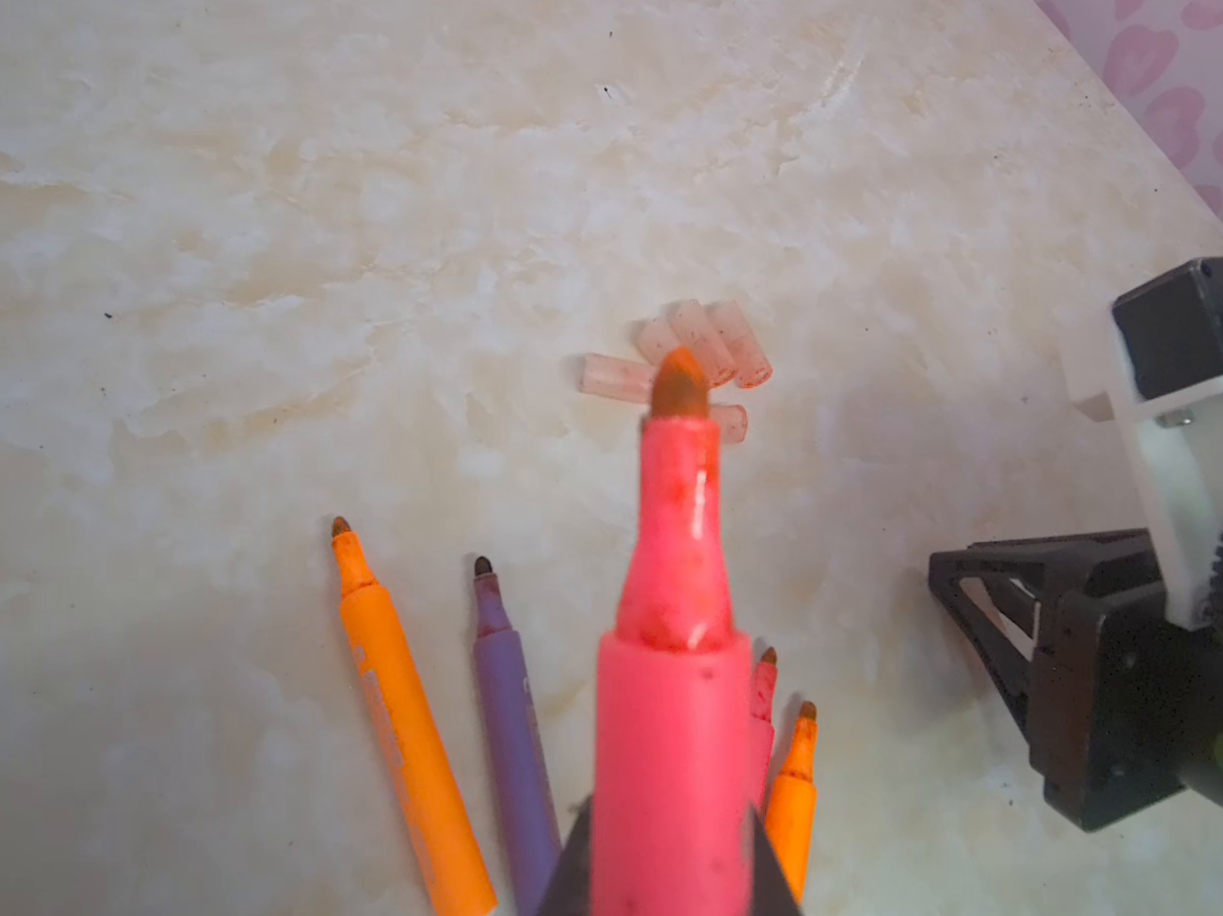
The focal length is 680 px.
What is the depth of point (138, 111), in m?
0.27
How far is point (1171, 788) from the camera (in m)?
0.20
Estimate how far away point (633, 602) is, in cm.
6.8
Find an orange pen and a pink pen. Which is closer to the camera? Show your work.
Orange pen: pixel (395, 694), depth ≈ 19.7 cm
Pink pen: pixel (678, 766), depth ≈ 6.4 cm
Comparison: 6.4 < 19.7
Answer: pink pen
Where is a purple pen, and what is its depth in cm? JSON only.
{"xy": [522, 787], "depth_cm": 19.7}
